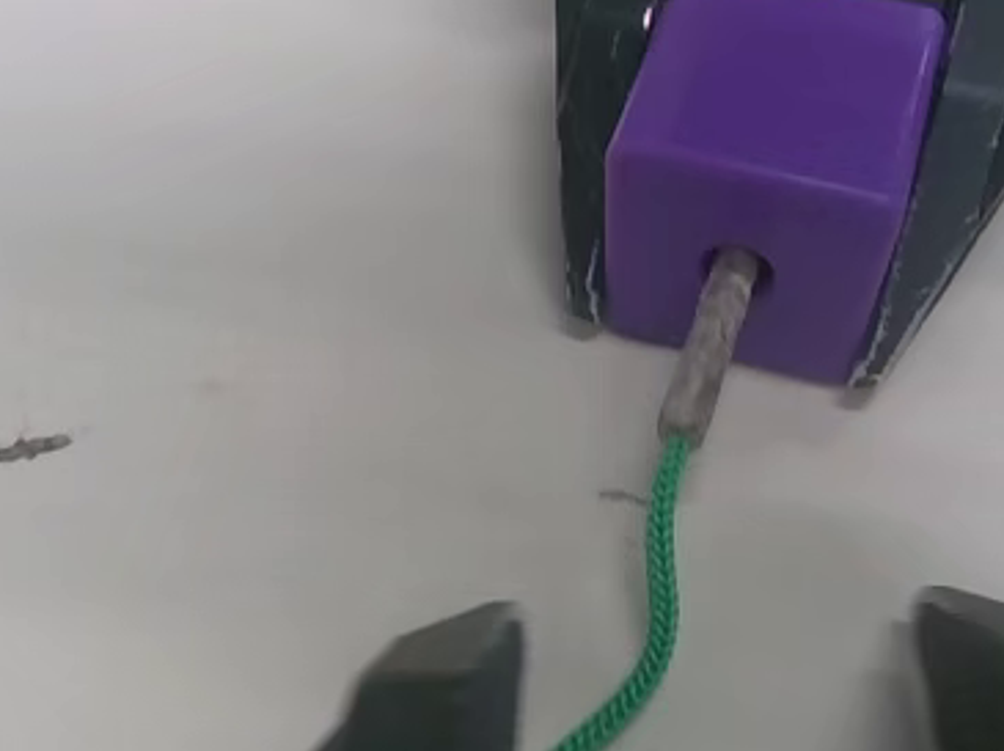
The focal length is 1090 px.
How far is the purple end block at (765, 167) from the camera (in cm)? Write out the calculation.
Real size ≈ 2.8 cm
Endpoints: (616, 131), (905, 202)
Apparent size = √((905 - 616)² + (202 - 131)²) = 298 px
Depth = focal length · real size / apparent size = 1090 · 2.8 / 298 = 10.2 cm
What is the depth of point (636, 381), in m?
0.121
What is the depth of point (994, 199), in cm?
11.1
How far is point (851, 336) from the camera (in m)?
0.113
